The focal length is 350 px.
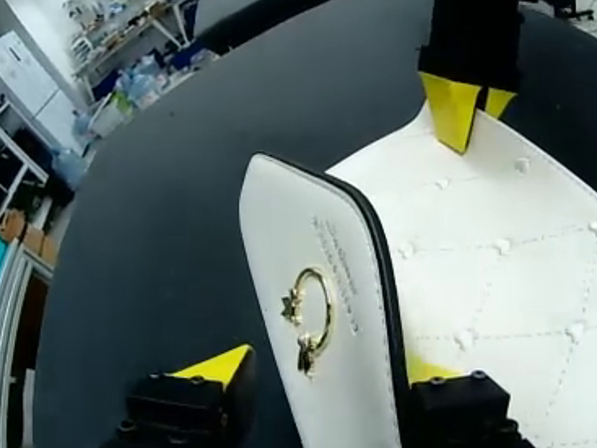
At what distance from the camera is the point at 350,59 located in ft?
1.19

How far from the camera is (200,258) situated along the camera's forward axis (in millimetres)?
267

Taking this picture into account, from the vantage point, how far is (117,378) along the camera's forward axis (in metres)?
0.23

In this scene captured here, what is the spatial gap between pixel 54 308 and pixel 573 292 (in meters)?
0.49

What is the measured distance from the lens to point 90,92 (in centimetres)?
360.1

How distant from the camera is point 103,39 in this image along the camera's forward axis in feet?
11.59

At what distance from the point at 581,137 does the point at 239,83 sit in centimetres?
41.8

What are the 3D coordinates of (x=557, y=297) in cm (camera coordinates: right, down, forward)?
(9.8, 2.8, 10.2)

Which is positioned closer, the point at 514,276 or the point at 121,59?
the point at 514,276

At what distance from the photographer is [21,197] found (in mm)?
2713

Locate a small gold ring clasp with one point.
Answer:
(308, 318)

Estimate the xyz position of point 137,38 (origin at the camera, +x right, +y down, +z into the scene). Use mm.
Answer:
(-2013, -2286, 3479)

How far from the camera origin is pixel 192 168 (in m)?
0.36

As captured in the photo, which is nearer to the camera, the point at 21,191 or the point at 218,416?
the point at 218,416

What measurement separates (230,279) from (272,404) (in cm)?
9.7

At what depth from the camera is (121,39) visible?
11.138 feet

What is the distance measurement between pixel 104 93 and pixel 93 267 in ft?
14.15

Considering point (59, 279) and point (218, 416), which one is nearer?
point (218, 416)
